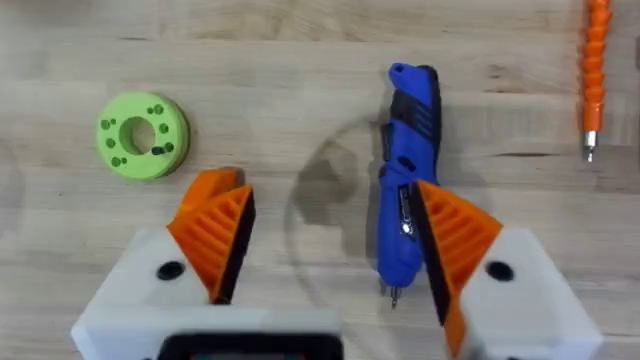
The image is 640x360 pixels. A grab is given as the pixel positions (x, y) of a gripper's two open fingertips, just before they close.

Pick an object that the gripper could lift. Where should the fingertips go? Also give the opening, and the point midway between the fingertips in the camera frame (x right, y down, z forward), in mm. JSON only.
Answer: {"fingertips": [[147, 134], [149, 85]], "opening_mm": 50, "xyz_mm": [-181, -67, 377]}

